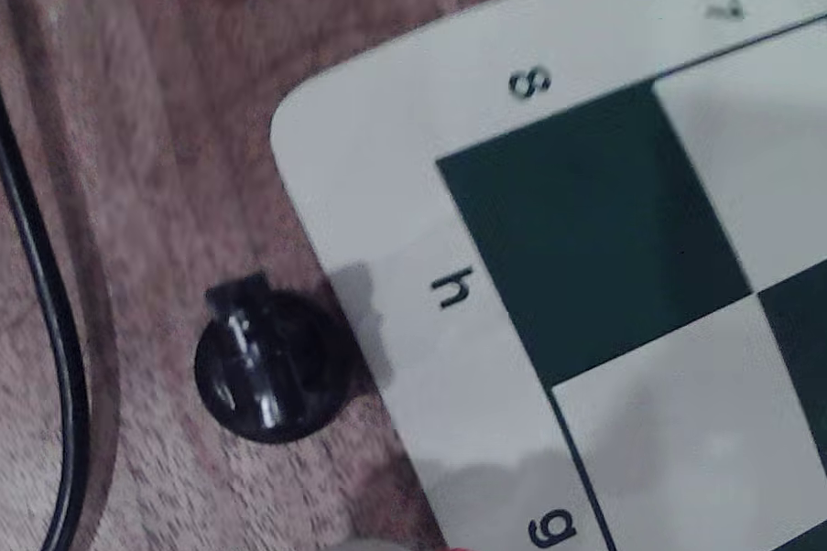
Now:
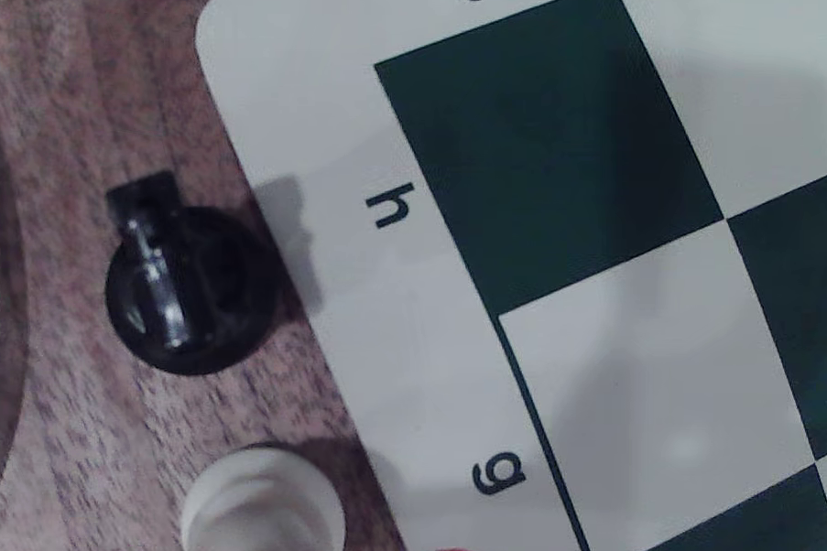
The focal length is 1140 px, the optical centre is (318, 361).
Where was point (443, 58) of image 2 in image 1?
[497, 153]
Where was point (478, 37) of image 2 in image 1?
[528, 133]
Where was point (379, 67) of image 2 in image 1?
[440, 163]
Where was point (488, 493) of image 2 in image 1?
[543, 547]
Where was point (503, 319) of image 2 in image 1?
[555, 390]
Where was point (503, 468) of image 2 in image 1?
[556, 524]
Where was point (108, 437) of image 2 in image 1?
[197, 499]
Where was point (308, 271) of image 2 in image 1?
[379, 348]
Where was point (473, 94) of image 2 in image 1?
[525, 184]
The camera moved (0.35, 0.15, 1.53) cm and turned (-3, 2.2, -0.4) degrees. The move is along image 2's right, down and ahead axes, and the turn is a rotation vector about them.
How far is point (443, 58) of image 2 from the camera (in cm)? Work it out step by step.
Match in image 1: (497, 153)
Lens distortion: too large to triangulate
Depth by eye: about 14.5 cm
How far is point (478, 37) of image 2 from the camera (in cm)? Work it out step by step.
Match in image 1: (528, 133)
Lens distortion: too large to triangulate
Depth by eye: about 14.5 cm
